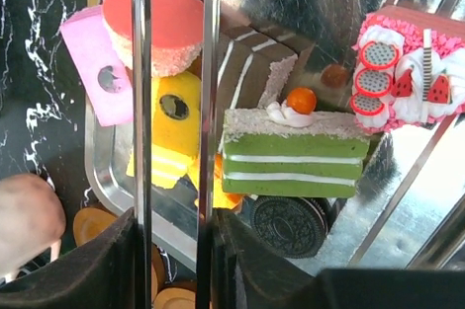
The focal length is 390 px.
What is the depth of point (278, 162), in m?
0.18
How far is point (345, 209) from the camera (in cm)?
21.6
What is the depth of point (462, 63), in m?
0.13
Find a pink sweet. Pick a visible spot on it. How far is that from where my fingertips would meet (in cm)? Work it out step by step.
Where the fingertips would meet: pixel (176, 214), depth: about 14.9 cm
Pink sweet: pixel (99, 65), depth: about 22.2 cm
Forward = object depth - fingertip depth = 22.2 - 14.9 = 7.3 cm
Right of the fingertips: about -4.8 cm
Down from the fingertips: about -7.7 cm
Total distance = sqrt(forward^2 + right^2 + down^2) = sqrt(7.3^2 + (-4.8)^2 + (-7.7)^2) = 11.6 cm
